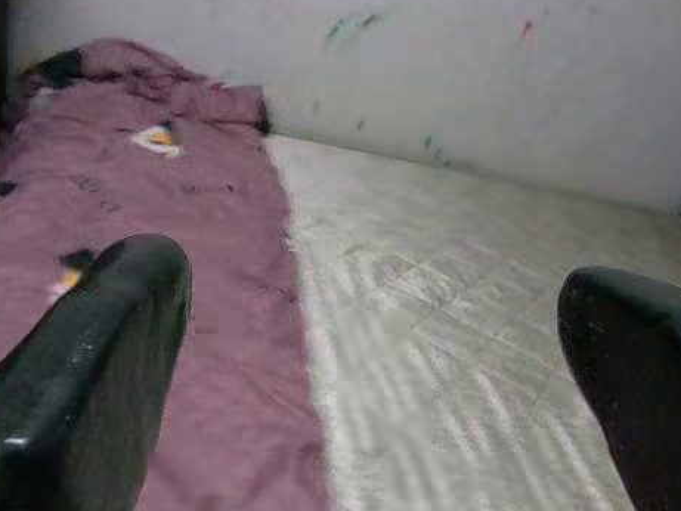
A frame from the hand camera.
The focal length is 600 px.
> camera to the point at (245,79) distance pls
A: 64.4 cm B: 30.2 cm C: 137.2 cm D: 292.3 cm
C
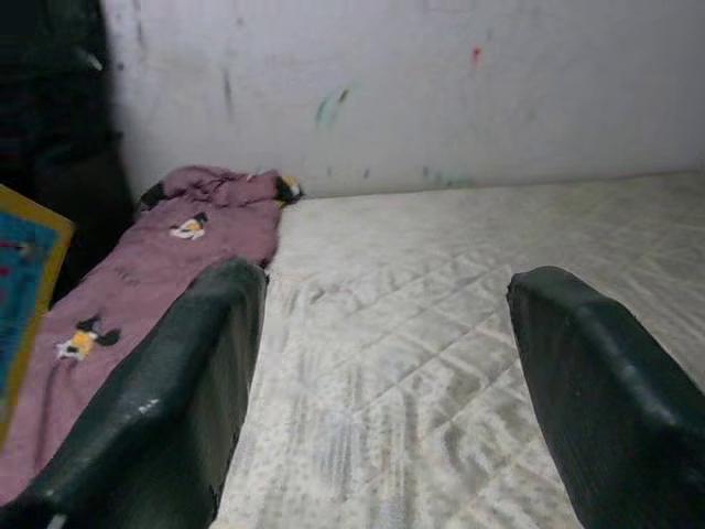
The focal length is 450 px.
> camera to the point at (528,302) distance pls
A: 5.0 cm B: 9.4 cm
B
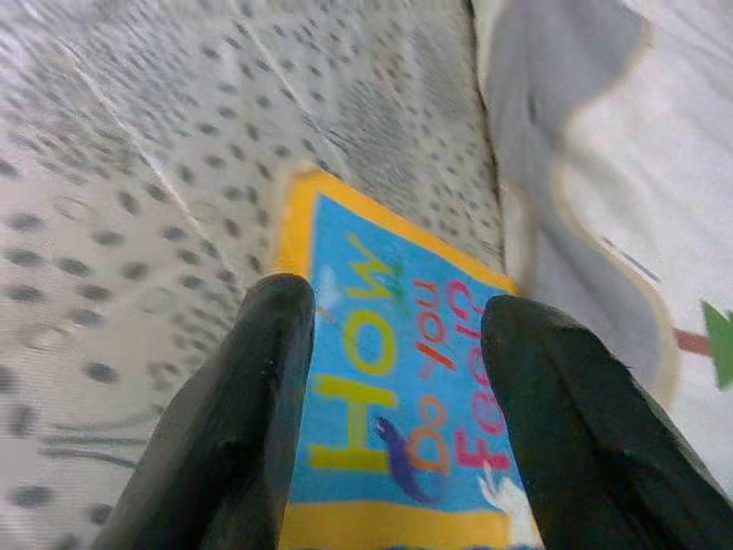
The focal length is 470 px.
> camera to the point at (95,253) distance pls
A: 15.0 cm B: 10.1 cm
A
